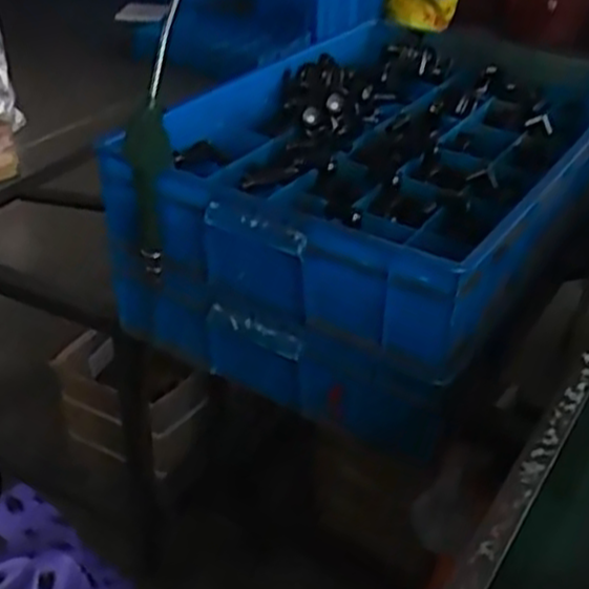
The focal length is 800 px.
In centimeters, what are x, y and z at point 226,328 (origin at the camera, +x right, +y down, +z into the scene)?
(-7.2, 3.6, 85.4)

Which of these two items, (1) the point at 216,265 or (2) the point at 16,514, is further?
(1) the point at 216,265

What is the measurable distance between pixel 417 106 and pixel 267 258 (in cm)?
49.3

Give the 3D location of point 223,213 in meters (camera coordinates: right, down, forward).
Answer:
(-0.068, -0.077, 0.771)

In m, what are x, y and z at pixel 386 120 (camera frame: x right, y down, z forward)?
(0.116, -0.219, 1.022)

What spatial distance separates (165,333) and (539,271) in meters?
0.441

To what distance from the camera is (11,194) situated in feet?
4.714

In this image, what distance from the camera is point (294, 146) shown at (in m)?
0.956

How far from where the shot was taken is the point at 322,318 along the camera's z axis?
0.752 meters

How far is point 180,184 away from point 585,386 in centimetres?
43.2

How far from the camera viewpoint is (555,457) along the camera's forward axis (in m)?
0.492

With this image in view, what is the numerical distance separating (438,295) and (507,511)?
0.244 m

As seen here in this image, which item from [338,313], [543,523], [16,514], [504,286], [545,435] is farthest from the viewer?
[504,286]

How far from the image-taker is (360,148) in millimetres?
964

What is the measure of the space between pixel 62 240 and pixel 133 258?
1213 millimetres

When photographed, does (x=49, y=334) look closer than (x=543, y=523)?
No

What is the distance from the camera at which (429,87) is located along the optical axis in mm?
1161

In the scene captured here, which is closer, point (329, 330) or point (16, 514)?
point (16, 514)

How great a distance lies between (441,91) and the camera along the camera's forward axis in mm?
1124

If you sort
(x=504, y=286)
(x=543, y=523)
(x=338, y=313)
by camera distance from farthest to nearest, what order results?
(x=504, y=286), (x=338, y=313), (x=543, y=523)

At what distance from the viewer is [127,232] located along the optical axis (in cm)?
84.3

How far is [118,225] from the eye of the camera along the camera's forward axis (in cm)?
85.4

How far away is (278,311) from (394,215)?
0.502 ft
